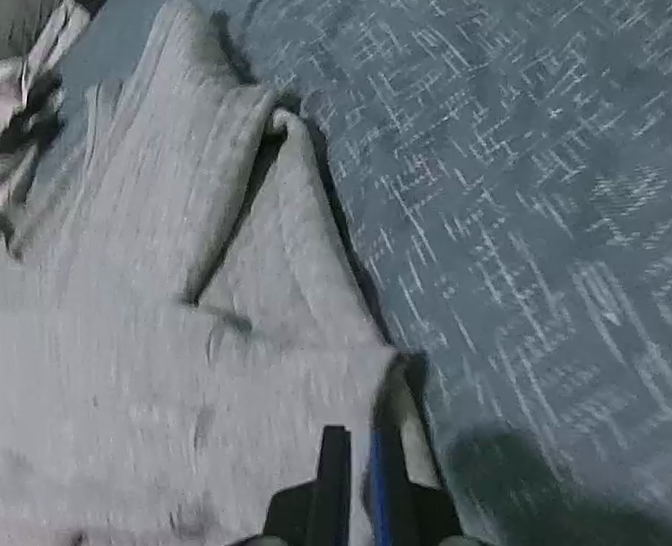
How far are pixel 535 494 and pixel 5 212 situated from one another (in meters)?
0.531

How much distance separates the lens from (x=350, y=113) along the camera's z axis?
0.785ft

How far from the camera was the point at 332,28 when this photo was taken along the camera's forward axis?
0.279 m

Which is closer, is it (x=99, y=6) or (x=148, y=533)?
(x=148, y=533)

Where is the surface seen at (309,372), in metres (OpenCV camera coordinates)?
(-0.009, 0.034, 0.187)

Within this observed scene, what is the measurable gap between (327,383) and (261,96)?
148 millimetres

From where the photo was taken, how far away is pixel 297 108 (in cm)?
26.6

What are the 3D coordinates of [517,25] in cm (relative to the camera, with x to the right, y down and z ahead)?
(7.3, -10.2, 20.1)

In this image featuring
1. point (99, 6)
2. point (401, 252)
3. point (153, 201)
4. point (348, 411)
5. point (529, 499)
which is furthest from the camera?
point (99, 6)

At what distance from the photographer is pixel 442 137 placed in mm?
203

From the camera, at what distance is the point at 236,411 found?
0.199 m

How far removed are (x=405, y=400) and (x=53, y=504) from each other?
0.209m

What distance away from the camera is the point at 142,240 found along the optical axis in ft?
0.938

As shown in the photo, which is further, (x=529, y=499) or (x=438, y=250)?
(x=438, y=250)

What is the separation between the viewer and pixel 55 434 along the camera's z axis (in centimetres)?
27.4

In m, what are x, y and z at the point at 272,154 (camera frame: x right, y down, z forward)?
(-0.030, -0.057, 0.260)

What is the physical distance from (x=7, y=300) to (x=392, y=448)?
16.37 inches

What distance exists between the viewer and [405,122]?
0.711 feet

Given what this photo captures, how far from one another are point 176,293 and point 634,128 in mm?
200

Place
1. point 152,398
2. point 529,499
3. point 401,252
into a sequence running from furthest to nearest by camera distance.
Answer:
point 152,398 → point 401,252 → point 529,499

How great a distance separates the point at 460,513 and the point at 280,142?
0.185m

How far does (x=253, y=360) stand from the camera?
20.5 centimetres

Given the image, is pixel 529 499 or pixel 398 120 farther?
pixel 398 120
